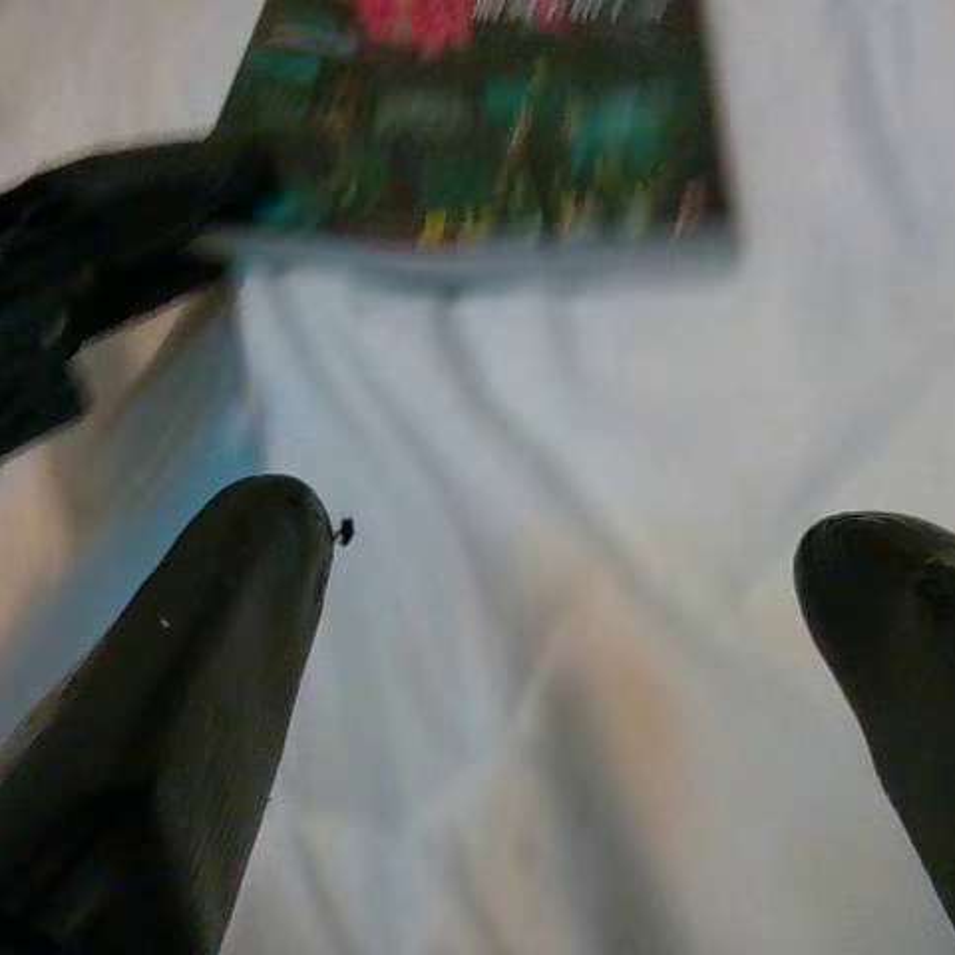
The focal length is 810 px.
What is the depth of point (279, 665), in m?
0.085
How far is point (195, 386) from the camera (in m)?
0.250
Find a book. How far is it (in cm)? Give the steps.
Position in the image: (492, 128)
Edge pixels: (227, 131), (717, 131)
Size in the image = 717 - 227 = 490 px
True size ~ 13.2 cm
Depth = focal length * true size / size in the image = 810 * 13.2 / 490 = 21.8 cm
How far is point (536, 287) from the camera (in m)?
0.210
